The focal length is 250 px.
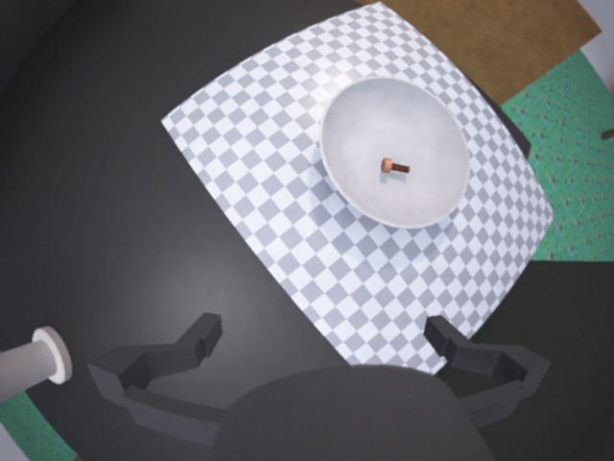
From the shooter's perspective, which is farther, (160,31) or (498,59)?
(498,59)

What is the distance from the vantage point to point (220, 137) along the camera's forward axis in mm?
250

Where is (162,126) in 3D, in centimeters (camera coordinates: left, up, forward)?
(17.1, 12.4, 24.9)

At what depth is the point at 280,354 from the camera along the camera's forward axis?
23.8 centimetres

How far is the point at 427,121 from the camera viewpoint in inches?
9.71

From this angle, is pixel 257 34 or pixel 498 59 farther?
pixel 498 59

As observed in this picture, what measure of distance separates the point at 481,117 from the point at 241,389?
1.495ft

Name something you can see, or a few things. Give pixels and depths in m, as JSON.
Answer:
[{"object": "bowl", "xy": [401, 136], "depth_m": 0.255}, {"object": "bolt", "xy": [389, 165], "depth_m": 0.236}]

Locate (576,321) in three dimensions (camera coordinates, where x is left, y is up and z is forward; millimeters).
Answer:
(-535, -180, 272)

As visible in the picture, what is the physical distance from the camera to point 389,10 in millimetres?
276

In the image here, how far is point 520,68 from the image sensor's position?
1.189 ft

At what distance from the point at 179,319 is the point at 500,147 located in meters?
0.456

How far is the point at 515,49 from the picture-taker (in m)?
0.331

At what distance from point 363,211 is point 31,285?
1.649 feet

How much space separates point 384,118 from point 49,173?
1.592ft

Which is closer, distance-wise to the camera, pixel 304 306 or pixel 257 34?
pixel 304 306

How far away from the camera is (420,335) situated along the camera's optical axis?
9.64 inches

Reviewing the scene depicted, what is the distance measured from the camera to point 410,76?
10.49 inches
